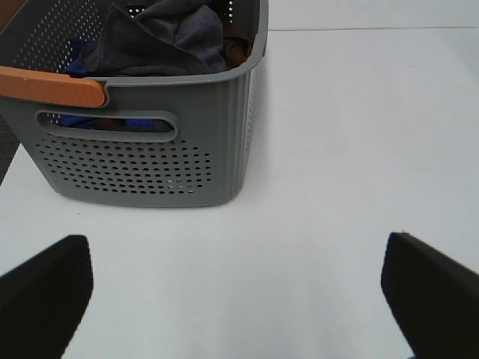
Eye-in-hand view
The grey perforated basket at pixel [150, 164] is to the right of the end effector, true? no
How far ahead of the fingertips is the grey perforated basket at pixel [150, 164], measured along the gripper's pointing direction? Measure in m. 0.238 m
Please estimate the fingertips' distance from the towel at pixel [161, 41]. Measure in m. 0.355 m
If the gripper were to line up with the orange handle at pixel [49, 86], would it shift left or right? left
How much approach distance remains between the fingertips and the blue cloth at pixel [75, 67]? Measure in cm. 38.9 cm
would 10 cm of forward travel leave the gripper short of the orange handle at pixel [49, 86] yes
